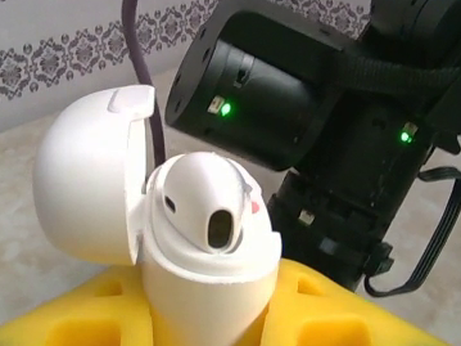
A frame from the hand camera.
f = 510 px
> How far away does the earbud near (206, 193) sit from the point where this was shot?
I'd estimate 7.1 cm.
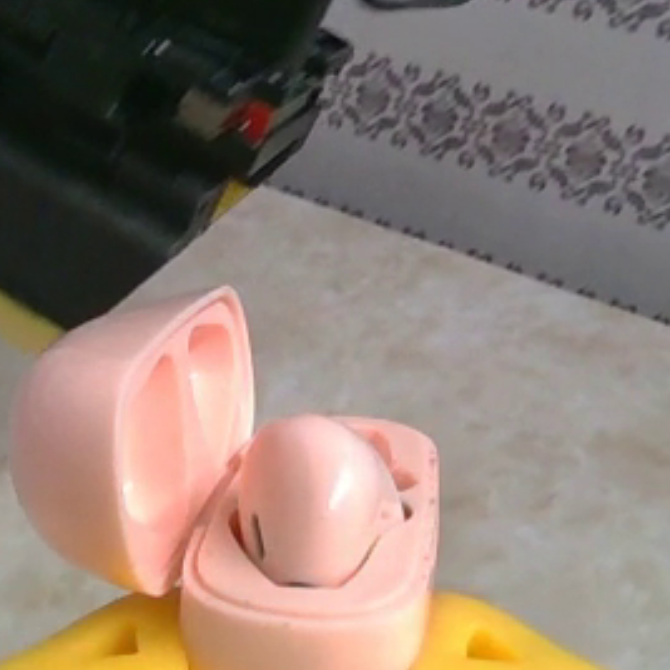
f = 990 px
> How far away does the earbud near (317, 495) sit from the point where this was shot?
I'd estimate 7.7 cm.
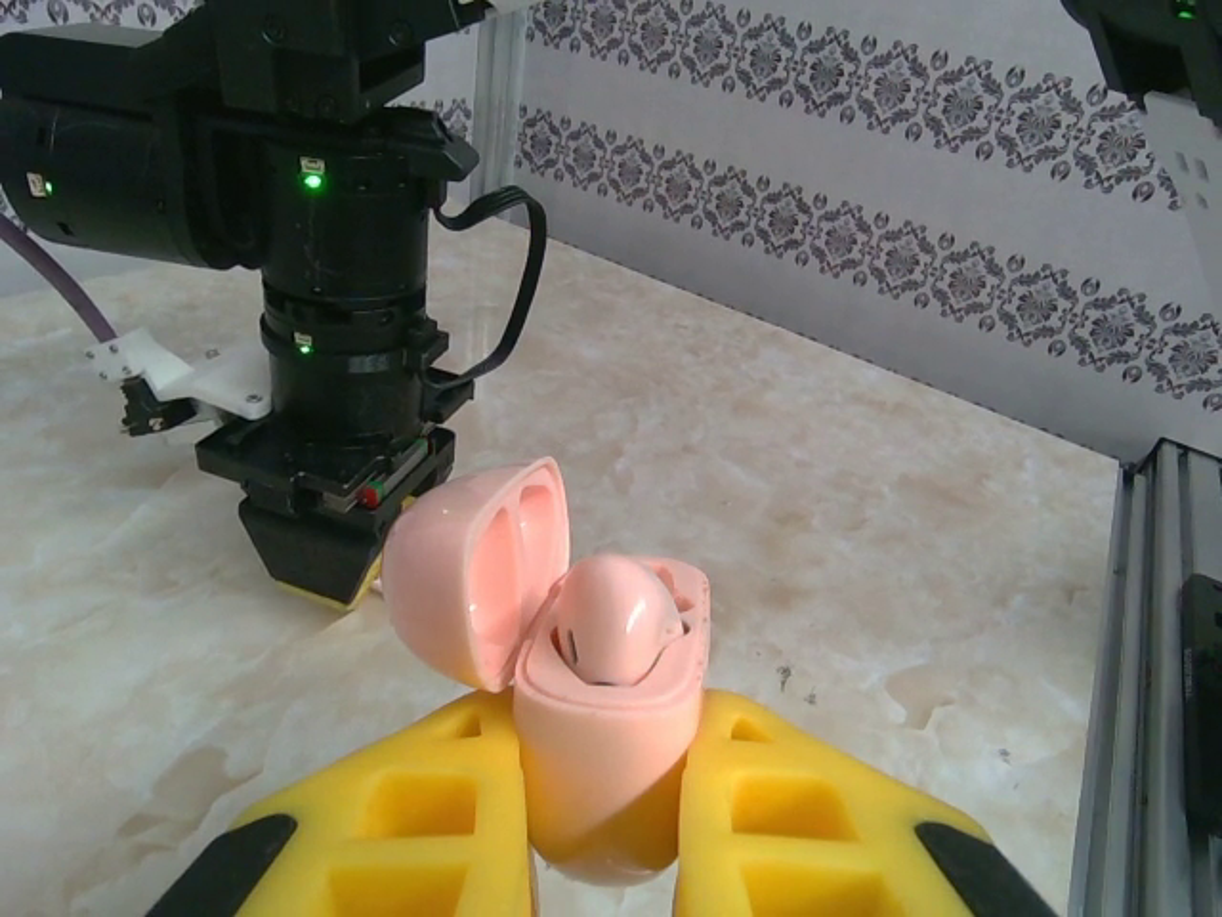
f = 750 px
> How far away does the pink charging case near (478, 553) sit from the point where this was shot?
I'd estimate 8.0 cm.
